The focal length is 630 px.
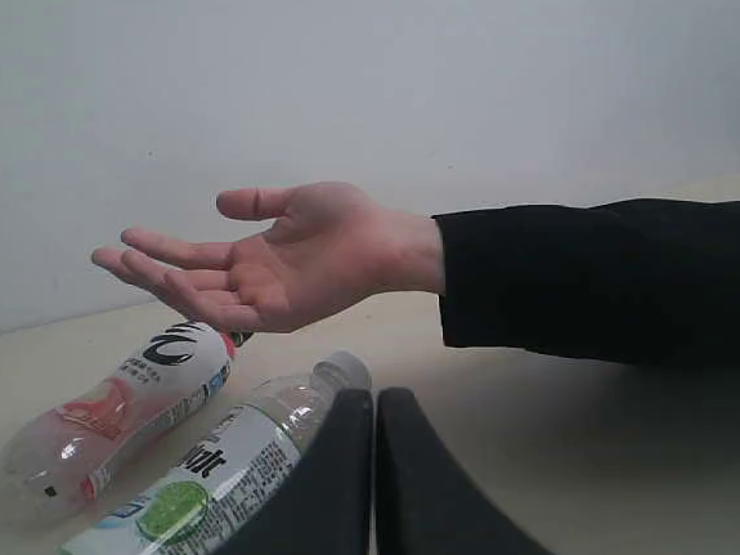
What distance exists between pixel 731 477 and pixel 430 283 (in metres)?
0.198

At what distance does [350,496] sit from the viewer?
3.19 inches

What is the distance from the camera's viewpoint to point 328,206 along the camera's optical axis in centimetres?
35.3

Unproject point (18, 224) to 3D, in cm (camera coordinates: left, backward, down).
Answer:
(37.9, -69.1, -5.7)

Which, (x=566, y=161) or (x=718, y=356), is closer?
(x=718, y=356)

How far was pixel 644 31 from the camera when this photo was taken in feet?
2.068

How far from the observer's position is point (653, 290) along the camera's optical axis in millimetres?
321

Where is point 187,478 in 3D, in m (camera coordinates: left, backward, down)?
(0.099, -0.351, 0.109)

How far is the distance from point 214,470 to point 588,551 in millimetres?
202

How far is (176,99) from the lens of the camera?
2.090ft

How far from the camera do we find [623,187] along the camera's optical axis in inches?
27.97

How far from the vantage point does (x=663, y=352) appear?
33.6cm

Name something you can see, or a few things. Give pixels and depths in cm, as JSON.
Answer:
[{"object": "lime-label bottle", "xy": [187, 489], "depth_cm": 34.5}, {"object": "pink-label bottle", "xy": [122, 399], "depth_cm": 45.5}]

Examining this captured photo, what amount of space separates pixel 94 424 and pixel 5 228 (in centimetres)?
36.3

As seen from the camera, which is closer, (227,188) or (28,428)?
(28,428)

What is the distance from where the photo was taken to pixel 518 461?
39.9 cm

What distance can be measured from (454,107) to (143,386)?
0.407 metres

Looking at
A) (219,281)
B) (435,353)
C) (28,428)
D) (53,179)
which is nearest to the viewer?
(219,281)
